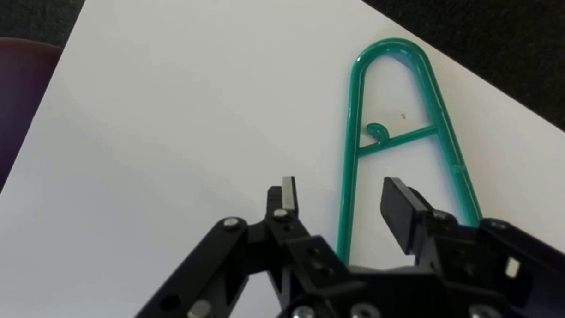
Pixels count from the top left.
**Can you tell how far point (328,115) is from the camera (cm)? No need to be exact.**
22 cm

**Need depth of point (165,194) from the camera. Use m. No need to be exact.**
0.26 m

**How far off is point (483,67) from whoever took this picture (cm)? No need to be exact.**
82 cm

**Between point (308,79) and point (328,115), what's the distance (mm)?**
28 mm

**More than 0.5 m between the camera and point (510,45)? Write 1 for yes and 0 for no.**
1

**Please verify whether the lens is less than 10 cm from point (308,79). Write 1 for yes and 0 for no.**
0

